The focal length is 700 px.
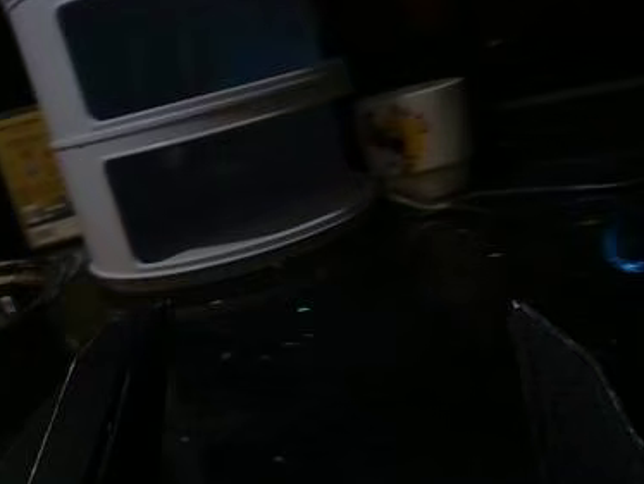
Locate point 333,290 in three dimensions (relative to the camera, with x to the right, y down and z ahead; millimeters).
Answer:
(6, 25, 377)

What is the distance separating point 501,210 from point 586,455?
0.360m

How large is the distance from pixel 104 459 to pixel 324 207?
394 mm

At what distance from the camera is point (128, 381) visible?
0.275ft

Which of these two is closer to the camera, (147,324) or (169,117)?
(147,324)

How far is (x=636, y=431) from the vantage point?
2.98 inches

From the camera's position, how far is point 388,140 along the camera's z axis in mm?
492

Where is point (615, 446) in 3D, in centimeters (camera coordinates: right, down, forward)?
(3.2, 2.2, 7.8)

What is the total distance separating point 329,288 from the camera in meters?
0.382

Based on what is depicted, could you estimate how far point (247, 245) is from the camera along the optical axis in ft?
1.449

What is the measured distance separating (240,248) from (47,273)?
0.129 m

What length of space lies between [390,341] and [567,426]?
0.658ft

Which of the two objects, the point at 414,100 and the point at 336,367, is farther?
the point at 414,100

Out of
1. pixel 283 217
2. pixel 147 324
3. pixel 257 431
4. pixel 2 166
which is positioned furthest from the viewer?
pixel 2 166

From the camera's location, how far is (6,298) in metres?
0.351

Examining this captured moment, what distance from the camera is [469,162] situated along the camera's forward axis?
0.495 meters

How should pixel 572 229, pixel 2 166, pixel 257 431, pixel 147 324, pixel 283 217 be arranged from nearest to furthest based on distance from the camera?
pixel 147 324
pixel 257 431
pixel 572 229
pixel 283 217
pixel 2 166

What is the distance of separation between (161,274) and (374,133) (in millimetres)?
177

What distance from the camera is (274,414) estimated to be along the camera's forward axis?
25.2 centimetres

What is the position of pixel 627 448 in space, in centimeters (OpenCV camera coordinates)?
(3.2, 2.2, 7.6)

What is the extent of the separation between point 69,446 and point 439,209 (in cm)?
40.9

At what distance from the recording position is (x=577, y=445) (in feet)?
0.286
